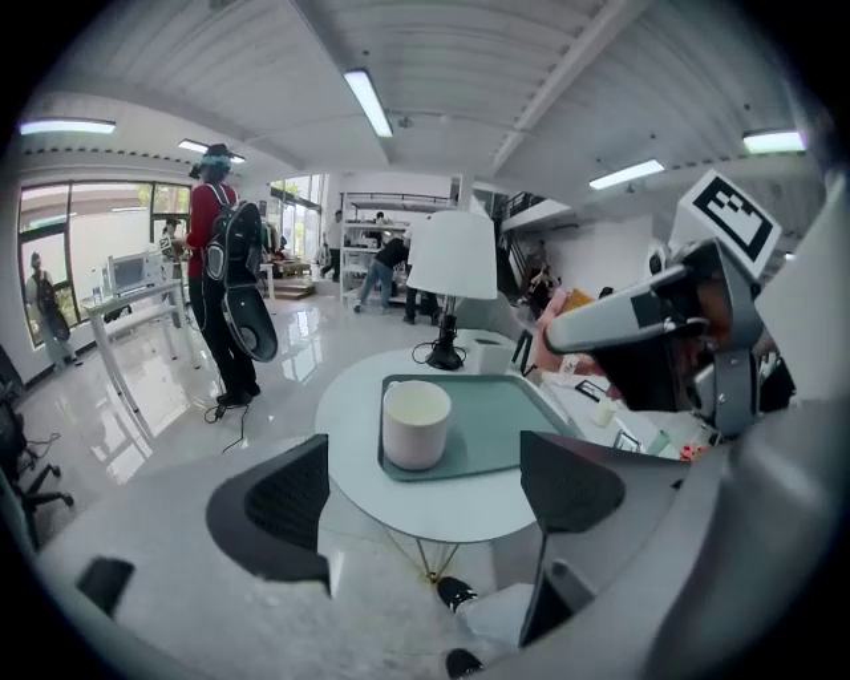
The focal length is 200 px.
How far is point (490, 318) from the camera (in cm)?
123.6
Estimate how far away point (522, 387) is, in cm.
44.4
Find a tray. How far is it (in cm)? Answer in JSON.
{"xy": [506, 426], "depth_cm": 32.1}
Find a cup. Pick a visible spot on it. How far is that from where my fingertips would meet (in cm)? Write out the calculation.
Where the fingertips would meet: at (439, 431), depth ≈ 11.0 cm
Cup: at (416, 423), depth ≈ 20.0 cm
Ahead = object depth − fingertip depth = 20.0 − 11.0 = 9.0 cm
Right of the fingertips ≈ -1.7 cm
Down from the fingertips ≈ 3.5 cm
Total distance = √(ahead² + right² + down²) = √(9.0² + (-1.7)² + 3.5²) = 9.8 cm
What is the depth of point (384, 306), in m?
3.16
